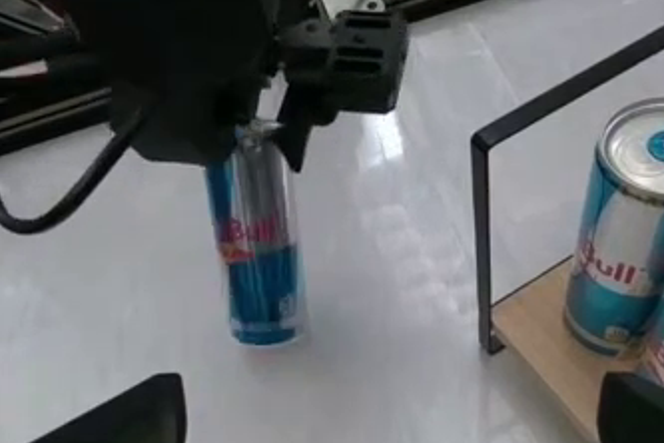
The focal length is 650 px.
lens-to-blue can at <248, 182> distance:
355 millimeters
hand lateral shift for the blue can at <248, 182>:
left: 56 millimeters
